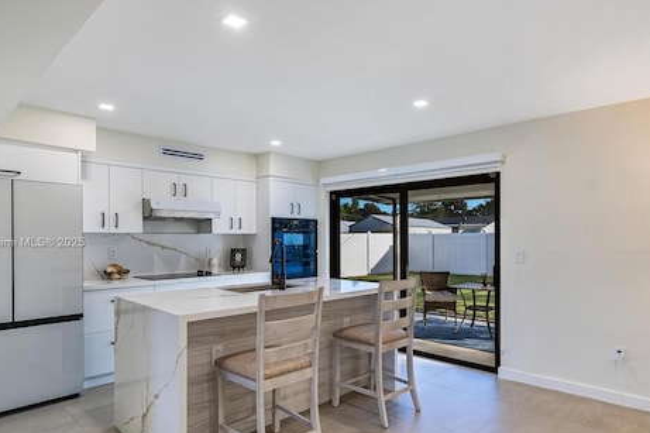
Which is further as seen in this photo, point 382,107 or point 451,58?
point 382,107

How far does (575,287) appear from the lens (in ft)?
11.2

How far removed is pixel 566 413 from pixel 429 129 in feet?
9.15

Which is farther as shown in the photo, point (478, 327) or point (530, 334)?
point (478, 327)

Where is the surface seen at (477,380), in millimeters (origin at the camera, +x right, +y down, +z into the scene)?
(1462, 1565, 3791)

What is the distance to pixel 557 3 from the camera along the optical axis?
76.8 inches

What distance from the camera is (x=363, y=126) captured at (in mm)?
4143

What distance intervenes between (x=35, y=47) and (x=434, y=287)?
4.25 m

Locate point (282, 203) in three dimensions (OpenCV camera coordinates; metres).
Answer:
(-0.52, -0.15, 5.45)

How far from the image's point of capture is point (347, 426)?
288cm

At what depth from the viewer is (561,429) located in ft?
8.95

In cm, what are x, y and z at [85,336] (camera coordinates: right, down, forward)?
(-212, 108, 382)

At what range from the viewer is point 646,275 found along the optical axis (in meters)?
3.06

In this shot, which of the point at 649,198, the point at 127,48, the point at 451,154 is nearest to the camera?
the point at 127,48

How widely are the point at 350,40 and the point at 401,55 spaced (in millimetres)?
368

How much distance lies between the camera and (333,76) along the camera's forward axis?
116 inches

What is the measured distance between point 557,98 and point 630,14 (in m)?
1.20

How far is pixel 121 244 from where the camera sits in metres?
4.70

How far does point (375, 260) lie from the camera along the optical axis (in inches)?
211

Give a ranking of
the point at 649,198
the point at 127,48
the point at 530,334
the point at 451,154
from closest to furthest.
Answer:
1. the point at 127,48
2. the point at 649,198
3. the point at 530,334
4. the point at 451,154

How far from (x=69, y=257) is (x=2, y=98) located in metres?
1.38

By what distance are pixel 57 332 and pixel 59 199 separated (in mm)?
1090

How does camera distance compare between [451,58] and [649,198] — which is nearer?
[451,58]
